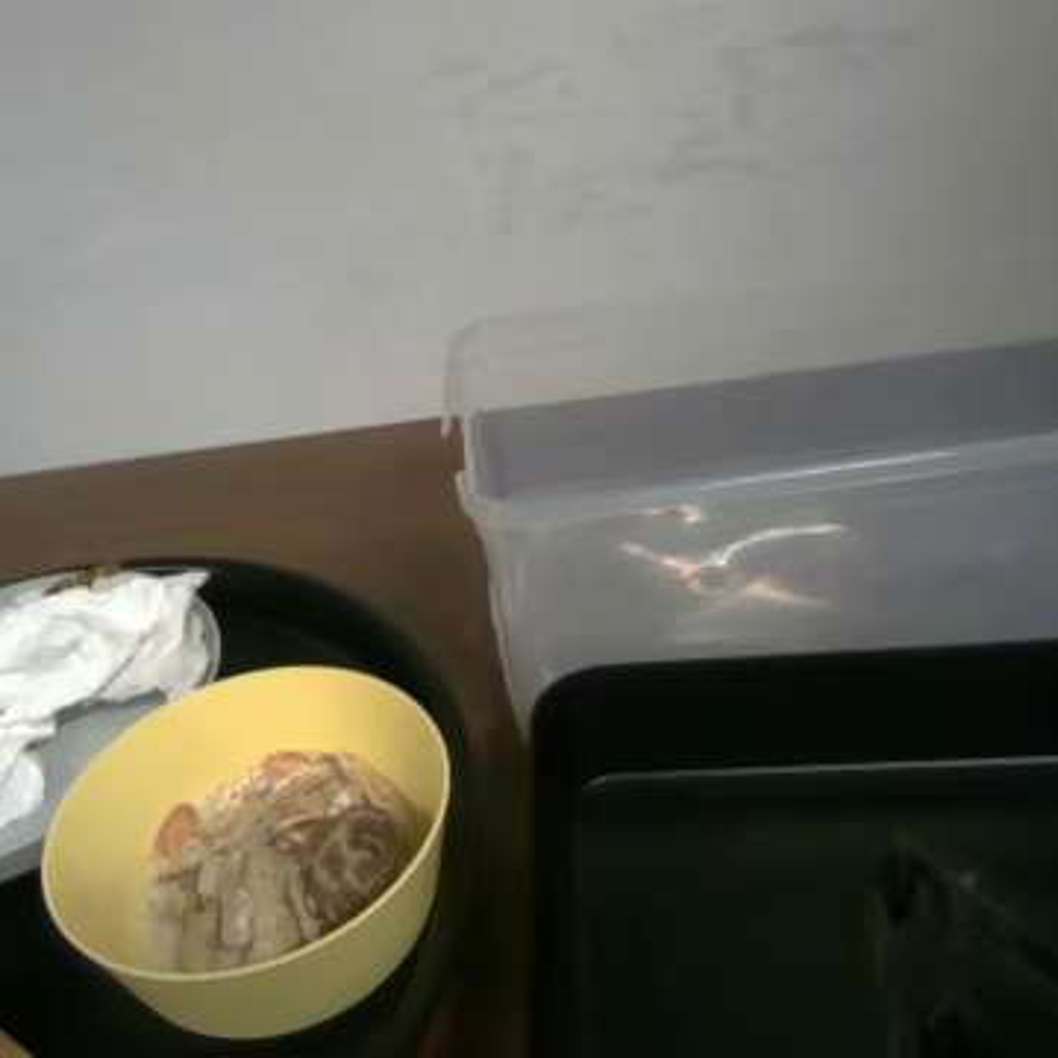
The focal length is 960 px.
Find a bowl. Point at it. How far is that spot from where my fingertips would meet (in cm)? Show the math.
Where the fingertips would meet: at (407, 877), depth ≈ 9.5 cm
Bowl: at (271, 709), depth ≈ 33.1 cm
Forward = object depth - fingertip depth = 33.1 - 9.5 = 23.6 cm
Right of the fingertips ≈ -4.7 cm
Down from the fingertips ≈ 2.8 cm
Distance = √(forward² + right² + down²) = √(23.6² + (-4.7)² + 2.8²) = 24.2 cm
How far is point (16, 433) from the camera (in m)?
0.654
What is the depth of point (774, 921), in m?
0.270
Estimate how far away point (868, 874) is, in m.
0.278
